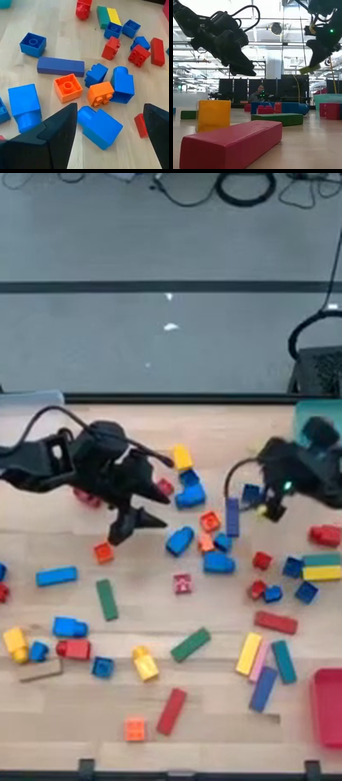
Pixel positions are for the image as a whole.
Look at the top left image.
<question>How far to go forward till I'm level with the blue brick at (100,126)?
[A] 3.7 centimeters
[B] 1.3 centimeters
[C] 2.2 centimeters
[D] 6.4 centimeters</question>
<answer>D</answer>
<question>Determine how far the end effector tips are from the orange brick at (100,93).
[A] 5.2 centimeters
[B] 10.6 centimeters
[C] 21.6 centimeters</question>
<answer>B</answer>
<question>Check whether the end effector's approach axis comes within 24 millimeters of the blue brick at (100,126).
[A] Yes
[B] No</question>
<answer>B</answer>
